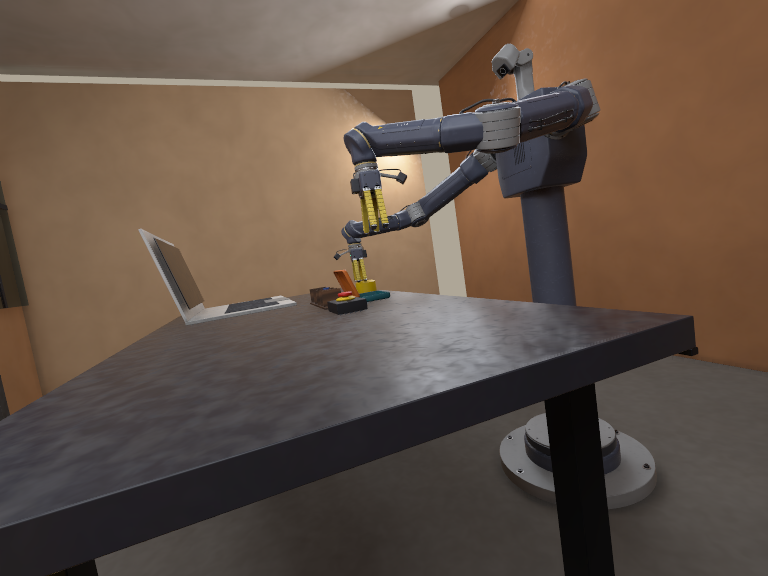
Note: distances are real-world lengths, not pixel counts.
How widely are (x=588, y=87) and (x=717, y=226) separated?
1.644 m

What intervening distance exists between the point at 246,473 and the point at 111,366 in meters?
0.734

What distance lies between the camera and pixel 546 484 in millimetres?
1283

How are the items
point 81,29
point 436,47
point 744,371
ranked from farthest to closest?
point 436,47, point 81,29, point 744,371

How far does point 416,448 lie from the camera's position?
5.694ft

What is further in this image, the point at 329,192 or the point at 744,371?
the point at 329,192

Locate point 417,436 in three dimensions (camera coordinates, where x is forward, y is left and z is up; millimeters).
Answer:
(400, -36, -161)

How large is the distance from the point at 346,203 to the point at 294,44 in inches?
57.11

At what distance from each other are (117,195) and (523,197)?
335.6 cm

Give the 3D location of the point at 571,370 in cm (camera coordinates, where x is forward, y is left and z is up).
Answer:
(47.7, -24.2, -10.7)

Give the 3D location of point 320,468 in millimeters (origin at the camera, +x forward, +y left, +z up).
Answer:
(363, 62, -178)

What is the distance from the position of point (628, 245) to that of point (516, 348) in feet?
8.359

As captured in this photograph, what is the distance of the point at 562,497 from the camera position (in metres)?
0.665

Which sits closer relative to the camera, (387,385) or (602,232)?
(387,385)

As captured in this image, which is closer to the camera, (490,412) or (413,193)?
(490,412)

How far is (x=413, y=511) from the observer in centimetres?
131.5

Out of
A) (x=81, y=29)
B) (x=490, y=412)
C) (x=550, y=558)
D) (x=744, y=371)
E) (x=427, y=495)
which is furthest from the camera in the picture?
(x=81, y=29)

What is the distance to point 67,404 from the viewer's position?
0.591m

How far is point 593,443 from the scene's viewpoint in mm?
632

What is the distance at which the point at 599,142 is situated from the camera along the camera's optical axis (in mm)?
2624

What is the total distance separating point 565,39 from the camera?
107.64 inches

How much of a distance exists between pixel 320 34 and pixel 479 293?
2.989m

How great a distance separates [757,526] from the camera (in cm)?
104.6
